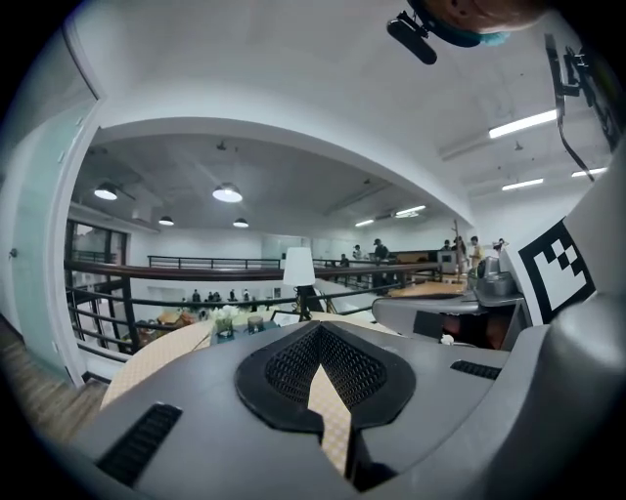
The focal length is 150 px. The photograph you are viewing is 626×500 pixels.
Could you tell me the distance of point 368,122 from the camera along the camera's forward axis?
1534 mm

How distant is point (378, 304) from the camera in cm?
14.7

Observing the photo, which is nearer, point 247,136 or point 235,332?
point 235,332

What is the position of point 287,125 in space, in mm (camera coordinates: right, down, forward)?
(-235, -1043, 1028)

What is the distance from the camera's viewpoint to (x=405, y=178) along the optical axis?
5.467 ft

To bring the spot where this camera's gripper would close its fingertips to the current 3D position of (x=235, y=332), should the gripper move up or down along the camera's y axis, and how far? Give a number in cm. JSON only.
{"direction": "down", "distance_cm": 23.1}

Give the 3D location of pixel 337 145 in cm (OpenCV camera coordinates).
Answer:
(21.7, -96.9, 122.6)

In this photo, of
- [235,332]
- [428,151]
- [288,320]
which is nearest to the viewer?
[235,332]

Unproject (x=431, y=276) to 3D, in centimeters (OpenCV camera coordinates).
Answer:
(211.8, 52.0, 225.1)

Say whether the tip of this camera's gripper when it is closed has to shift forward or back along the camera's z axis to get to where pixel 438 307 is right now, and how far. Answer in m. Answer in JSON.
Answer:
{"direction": "back", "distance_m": 0.022}

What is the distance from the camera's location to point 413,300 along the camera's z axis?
0.370ft

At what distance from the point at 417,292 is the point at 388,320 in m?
1.447

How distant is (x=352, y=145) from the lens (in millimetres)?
1311

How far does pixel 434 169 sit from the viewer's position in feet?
7.536

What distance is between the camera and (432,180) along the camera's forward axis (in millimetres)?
2128

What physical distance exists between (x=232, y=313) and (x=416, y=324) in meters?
0.655

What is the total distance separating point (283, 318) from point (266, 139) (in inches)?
55.76

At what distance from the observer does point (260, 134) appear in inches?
41.04

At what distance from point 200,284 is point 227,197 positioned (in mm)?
4337

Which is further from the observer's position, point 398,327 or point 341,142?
point 341,142

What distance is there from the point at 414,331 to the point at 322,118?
1768 mm

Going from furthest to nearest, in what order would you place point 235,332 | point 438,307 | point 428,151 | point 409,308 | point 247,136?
point 428,151
point 247,136
point 235,332
point 409,308
point 438,307

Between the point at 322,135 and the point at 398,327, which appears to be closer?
the point at 398,327

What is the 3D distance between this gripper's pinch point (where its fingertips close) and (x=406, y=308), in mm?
71

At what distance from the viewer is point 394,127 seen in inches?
71.28

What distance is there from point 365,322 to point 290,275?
1.453ft

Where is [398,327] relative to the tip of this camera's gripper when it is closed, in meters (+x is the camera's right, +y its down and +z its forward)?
(0.069, 0.020, 0.006)
